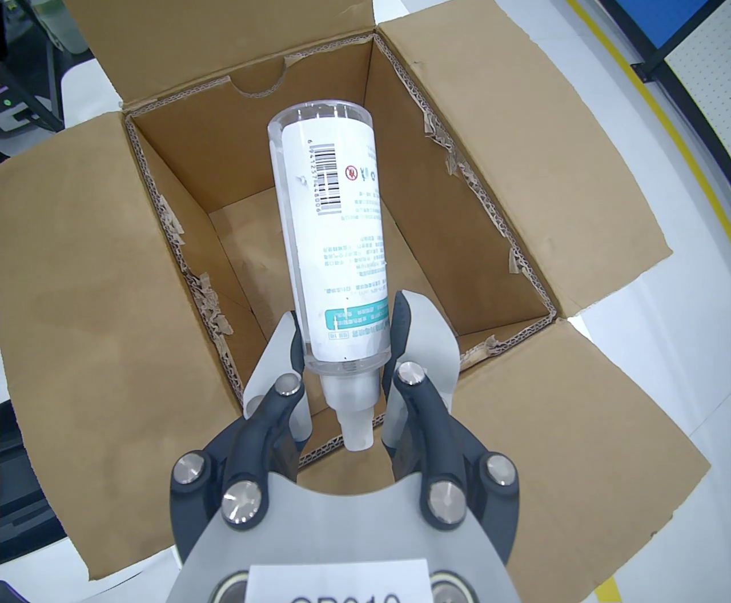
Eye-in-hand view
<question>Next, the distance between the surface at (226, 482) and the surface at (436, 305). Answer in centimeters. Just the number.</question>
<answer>32.3</answer>
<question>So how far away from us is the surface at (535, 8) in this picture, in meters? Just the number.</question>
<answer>1.410</answer>
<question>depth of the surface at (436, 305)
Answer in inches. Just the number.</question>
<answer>14.0</answer>
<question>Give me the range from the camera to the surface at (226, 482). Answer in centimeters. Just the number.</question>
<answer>6.0</answer>
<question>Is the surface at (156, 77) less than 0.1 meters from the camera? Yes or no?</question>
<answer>No</answer>
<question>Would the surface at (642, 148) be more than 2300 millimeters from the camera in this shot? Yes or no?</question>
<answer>No</answer>
